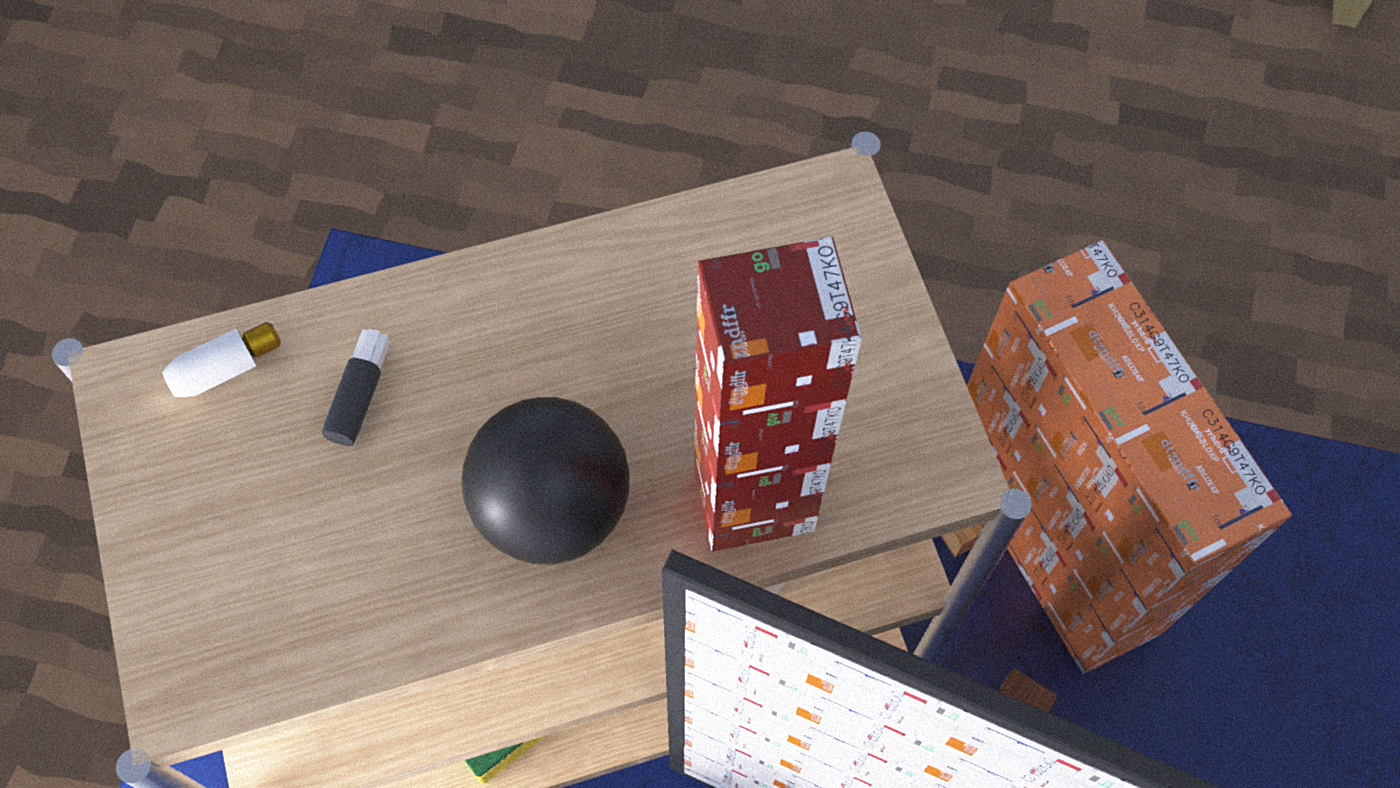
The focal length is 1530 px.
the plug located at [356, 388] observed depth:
64.8 cm
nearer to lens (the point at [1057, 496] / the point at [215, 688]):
the point at [215, 688]
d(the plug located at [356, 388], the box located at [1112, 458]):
37.2 cm
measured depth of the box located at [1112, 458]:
76.7 cm
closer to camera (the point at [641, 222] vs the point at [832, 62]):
the point at [641, 222]
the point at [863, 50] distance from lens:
219.7 cm
